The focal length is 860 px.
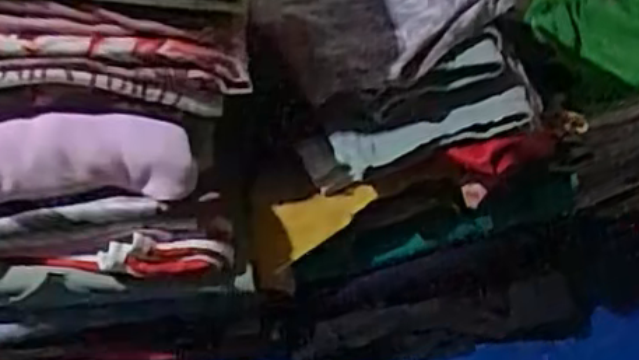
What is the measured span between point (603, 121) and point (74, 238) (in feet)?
1.501

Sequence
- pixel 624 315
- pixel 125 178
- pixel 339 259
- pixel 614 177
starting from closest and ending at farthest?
pixel 125 178 → pixel 339 259 → pixel 624 315 → pixel 614 177

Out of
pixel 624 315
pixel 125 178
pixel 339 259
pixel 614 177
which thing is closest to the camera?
pixel 125 178

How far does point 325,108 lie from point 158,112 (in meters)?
0.117

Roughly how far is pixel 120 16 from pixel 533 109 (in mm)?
291

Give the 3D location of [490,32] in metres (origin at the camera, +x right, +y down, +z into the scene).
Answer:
(0.125, -0.107, 0.619)

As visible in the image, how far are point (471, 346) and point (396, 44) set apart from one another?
0.781 ft

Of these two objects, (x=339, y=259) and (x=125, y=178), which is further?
(x=339, y=259)

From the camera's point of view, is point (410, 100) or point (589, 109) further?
point (589, 109)

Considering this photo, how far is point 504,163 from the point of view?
0.607 metres

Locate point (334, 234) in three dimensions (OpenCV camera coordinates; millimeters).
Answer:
(11, 40, 623)

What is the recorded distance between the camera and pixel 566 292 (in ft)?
2.188

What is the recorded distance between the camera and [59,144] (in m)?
0.556

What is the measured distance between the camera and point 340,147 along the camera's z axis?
0.617 metres

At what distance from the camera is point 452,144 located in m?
0.608

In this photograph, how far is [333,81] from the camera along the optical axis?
0.618 meters

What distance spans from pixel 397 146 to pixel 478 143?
59 mm

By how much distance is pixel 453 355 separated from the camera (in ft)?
2.115

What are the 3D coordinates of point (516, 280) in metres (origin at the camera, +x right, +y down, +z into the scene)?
(0.153, 0.078, 0.660)

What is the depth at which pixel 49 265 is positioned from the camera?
57.6 centimetres

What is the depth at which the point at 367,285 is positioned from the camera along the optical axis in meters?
0.635

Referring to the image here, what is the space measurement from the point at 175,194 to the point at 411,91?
18.0cm

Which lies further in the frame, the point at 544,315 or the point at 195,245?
the point at 544,315
